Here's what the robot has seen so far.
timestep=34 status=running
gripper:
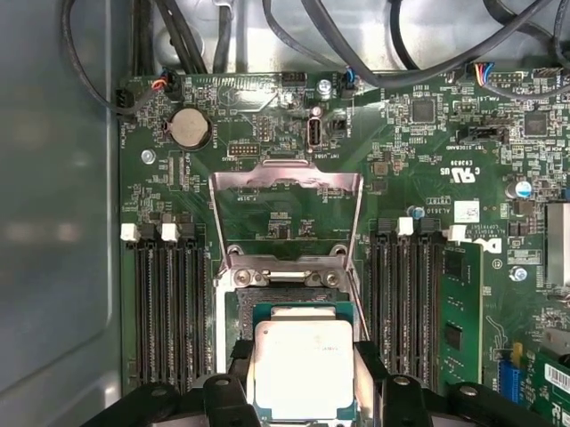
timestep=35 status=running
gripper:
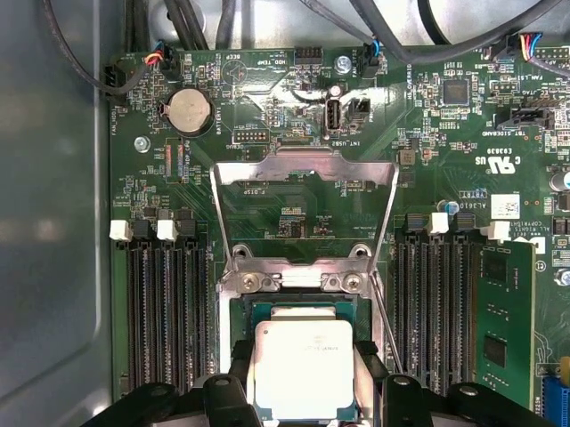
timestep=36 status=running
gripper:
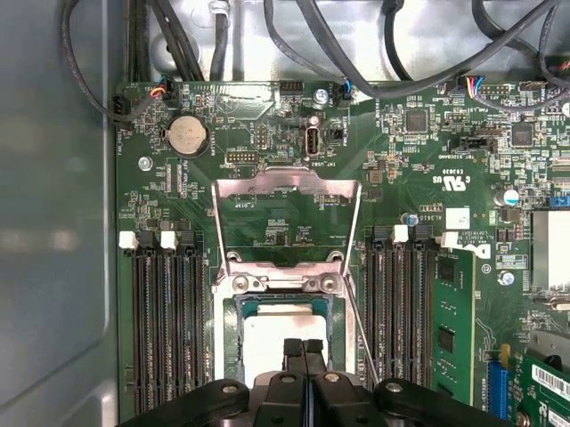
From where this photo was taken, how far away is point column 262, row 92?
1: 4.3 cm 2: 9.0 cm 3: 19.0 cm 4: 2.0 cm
3: 19.0 cm
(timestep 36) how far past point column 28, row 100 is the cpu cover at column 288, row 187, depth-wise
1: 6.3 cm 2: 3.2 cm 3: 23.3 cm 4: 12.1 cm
1: 6.3 cm
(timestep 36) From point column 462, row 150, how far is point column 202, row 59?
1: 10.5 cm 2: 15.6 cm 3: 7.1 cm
2: 15.6 cm
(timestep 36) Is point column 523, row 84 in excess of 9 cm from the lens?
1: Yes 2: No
1: Yes
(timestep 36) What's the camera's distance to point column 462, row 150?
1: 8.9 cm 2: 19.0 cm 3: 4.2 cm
2: 19.0 cm
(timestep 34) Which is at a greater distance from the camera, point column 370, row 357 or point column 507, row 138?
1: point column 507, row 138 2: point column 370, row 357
1: point column 507, row 138
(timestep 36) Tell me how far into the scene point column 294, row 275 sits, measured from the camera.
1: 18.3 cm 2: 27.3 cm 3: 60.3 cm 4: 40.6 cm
1: 18.3 cm
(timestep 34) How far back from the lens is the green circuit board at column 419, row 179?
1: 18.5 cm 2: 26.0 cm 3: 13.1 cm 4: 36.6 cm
1: 18.5 cm
